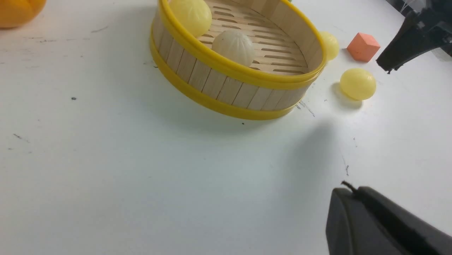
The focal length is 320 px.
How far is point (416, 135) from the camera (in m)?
0.499
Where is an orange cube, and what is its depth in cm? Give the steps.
Position in the image: (363, 48)
Endpoints: (354, 58), (372, 36)
Span in pixels = √((372 − 354)² + (58 − 36)²) = 28 px
True span ≈ 5.0 cm
Depth = focal length × true span ÷ span in pixels = 320 × 5.0 ÷ 28 = 57.1 cm
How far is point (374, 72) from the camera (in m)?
0.587
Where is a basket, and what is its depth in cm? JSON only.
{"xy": [256, 92], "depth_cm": 35.0}
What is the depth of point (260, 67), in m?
0.420
